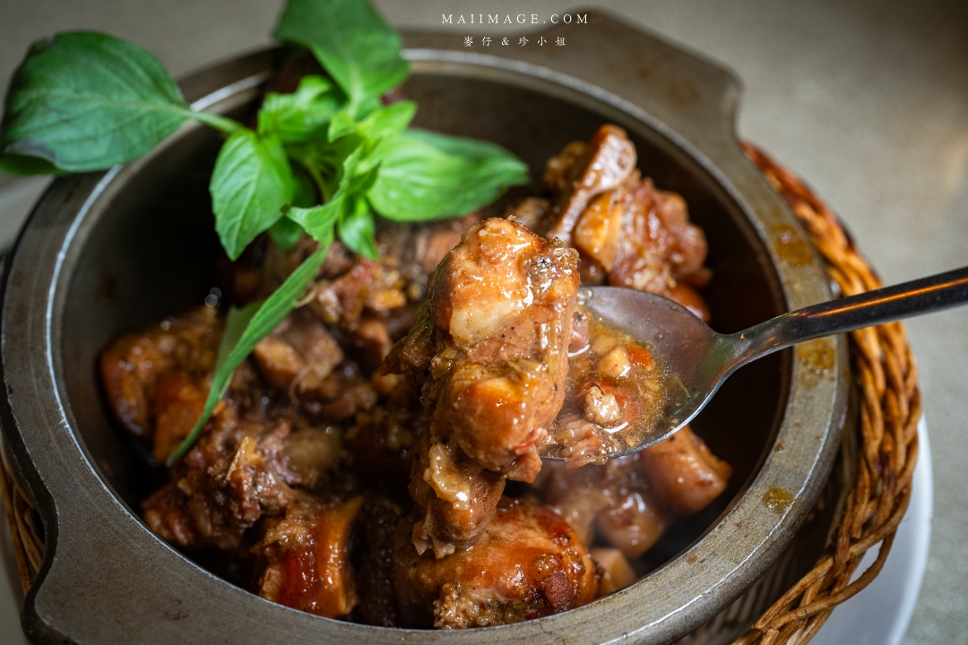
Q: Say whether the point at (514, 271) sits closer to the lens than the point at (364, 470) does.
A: yes
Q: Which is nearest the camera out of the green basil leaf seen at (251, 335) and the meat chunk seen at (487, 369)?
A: the meat chunk
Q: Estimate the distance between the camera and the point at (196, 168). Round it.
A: 32 cm
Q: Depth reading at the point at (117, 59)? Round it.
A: 29 cm
